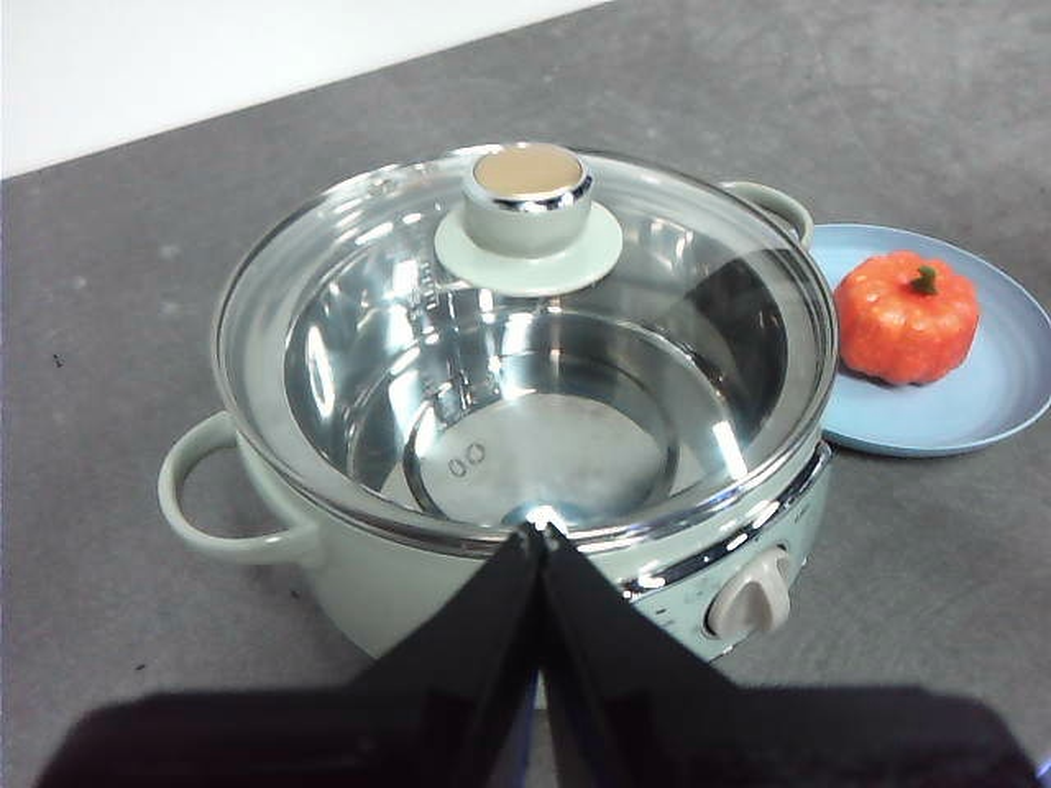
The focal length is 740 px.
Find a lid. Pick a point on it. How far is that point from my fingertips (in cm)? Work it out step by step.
Where the fingertips would meet: at (537, 545), depth: about 13.3 cm
Lid: at (490, 381), depth: about 36.0 cm
Ahead = object depth - fingertip depth = 36.0 - 13.3 = 22.7 cm
Right of the fingertips: about -2.3 cm
Down from the fingertips: about -3.3 cm
Straight-line distance = sqrt(ahead^2 + right^2 + down^2) = sqrt(22.7^2 + (-2.3)^2 + (-3.3)^2) = 23.1 cm
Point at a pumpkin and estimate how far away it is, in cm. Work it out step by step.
Position in the image: (907, 307)
Opposite edges: (900, 252), (916, 382)
Size in the image = sqrt((916 - 900)^2 + (382 - 252)^2) = 131 px
Actual size: about 8.0 cm
Depth = focal length * actual size / size in the image = 740 * 8.0 / 131 = 45.2 cm
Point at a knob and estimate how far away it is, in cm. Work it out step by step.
Position in the image: (749, 603)
Opposite edges: (719, 638), (790, 567)
Size in the image = sqrt((790 - 719)^2 + (638 - 567)^2) = 100 px
Actual size: about 3.7 cm
Depth = focal length * actual size / size in the image = 740 * 3.7 / 100 = 27.4 cm
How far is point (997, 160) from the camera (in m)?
0.620
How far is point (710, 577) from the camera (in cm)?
24.7
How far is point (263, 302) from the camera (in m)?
0.311
